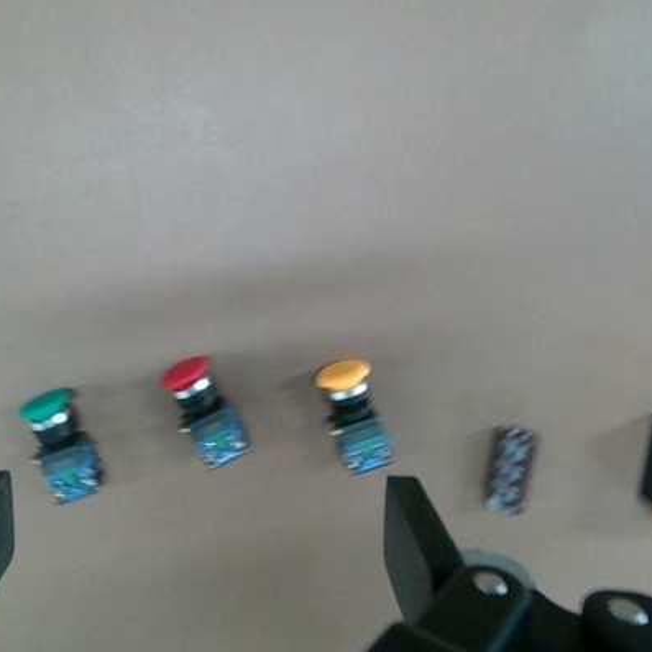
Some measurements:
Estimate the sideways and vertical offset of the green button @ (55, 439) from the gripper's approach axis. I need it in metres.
0.128 metres to the left / 0.106 metres down
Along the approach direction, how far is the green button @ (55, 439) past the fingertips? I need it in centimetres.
29.4 centimetres
